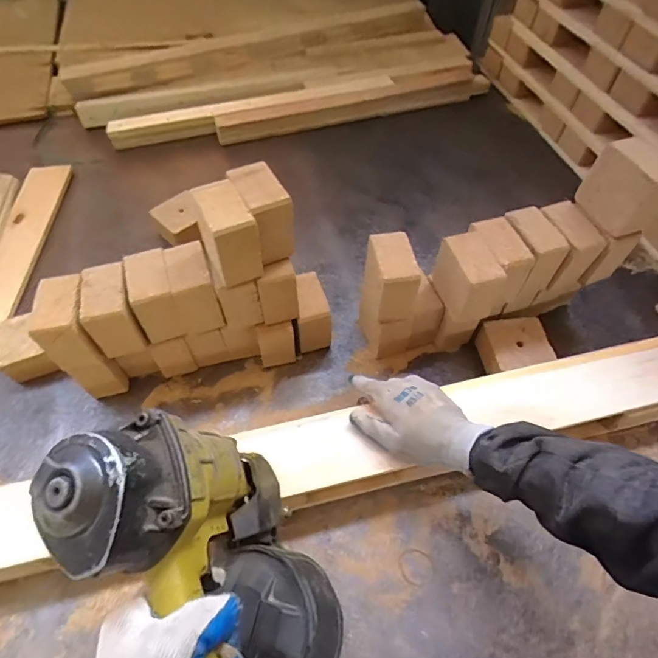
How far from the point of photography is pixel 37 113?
41.99 inches

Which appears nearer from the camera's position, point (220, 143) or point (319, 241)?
point (319, 241)

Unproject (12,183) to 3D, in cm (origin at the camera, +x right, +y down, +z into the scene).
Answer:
(-67.0, -30.8, 92.7)

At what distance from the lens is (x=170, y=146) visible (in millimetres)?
1029

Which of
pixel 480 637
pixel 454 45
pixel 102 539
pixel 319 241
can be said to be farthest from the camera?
pixel 454 45

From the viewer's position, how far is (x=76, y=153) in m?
1.004

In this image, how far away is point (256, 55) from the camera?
118.3cm

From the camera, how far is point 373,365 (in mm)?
688

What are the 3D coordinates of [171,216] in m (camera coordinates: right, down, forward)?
(-0.286, -0.203, 0.793)

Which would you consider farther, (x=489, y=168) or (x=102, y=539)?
(x=489, y=168)

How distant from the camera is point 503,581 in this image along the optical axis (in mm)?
528

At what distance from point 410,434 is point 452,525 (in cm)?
15.3

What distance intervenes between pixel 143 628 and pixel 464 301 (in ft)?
1.540

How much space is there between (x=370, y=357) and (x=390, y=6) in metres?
1.230

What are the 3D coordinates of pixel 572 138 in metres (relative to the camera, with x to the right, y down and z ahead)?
(0.551, -0.431, 0.990)

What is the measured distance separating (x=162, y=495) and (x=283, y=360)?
0.400 metres

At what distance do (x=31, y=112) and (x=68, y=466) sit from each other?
3.782 ft

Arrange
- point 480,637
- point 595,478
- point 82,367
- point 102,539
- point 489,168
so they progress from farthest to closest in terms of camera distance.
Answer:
point 489,168 > point 82,367 > point 480,637 > point 595,478 > point 102,539

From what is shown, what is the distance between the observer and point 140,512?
0.278 metres

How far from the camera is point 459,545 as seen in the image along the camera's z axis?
21.52 inches

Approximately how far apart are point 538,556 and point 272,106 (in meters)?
1.044

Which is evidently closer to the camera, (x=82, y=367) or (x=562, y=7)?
(x=82, y=367)

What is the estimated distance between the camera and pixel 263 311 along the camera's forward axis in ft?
1.965
